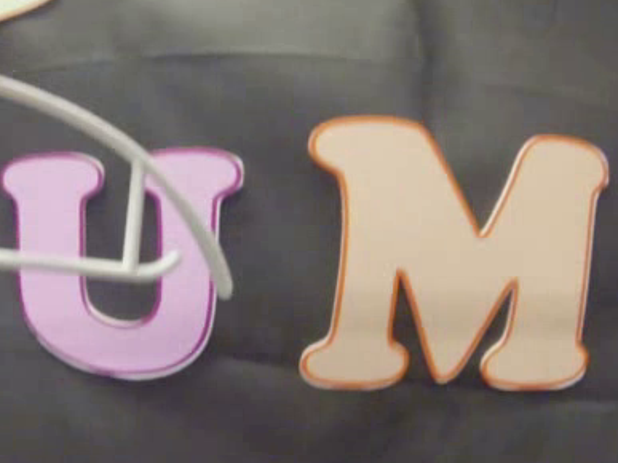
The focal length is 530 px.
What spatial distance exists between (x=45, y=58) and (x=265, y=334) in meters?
0.47

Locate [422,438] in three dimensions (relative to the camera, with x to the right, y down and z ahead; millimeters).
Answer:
(144, 237, 515)

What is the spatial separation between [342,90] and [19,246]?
0.43m

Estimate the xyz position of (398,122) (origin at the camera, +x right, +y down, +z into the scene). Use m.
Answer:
(0.100, -0.124, 0.514)

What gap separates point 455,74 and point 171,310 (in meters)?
0.45

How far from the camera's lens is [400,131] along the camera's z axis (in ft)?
1.67

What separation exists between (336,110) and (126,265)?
0.38 metres

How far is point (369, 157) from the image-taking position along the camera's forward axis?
0.51 m

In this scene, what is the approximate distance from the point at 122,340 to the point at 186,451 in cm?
15.8

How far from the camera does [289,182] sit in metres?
0.53

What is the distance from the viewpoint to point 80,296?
52.8cm

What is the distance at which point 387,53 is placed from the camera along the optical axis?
0.56 meters

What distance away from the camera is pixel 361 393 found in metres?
0.52

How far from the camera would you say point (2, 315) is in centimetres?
51.2

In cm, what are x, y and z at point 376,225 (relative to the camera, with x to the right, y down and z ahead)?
(6.9, -0.8, 51.8)

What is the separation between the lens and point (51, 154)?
55.0 cm

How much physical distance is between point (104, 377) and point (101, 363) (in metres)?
0.02

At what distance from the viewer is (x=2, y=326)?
20.07 inches
